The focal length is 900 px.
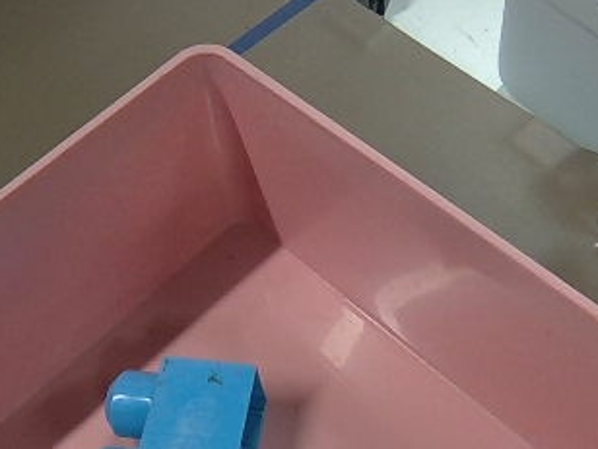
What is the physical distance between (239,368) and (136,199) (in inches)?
3.16

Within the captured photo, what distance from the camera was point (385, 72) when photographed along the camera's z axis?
466mm

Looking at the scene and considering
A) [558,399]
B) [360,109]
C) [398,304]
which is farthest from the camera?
[360,109]

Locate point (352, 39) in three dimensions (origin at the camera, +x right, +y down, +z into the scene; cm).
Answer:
(2.8, -9.7, 48.2)

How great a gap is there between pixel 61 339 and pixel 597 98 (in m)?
0.295

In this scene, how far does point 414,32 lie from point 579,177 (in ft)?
0.667

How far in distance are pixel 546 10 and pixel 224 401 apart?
27.0 cm

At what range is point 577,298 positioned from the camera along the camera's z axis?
27.0cm

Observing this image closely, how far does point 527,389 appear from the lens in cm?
32.3

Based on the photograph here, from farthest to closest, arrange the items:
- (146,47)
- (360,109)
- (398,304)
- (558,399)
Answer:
(146,47), (360,109), (398,304), (558,399)

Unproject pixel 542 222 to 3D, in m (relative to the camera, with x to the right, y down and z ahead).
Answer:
(0.110, -0.001, 0.406)

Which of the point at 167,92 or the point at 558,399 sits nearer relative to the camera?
the point at 558,399

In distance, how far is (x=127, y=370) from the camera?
35.1 cm

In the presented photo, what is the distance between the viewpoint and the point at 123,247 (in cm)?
37.3

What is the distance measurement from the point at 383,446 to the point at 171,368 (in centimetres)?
8.9

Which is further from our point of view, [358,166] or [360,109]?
[360,109]

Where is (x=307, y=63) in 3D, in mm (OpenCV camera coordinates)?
(5, -84, 475)

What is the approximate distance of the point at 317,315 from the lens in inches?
15.27

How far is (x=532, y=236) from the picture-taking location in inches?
15.84

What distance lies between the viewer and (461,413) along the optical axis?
1.172 feet

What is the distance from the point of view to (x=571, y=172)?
419 mm

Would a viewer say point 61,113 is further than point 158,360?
Yes

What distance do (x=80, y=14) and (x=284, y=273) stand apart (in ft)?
0.695
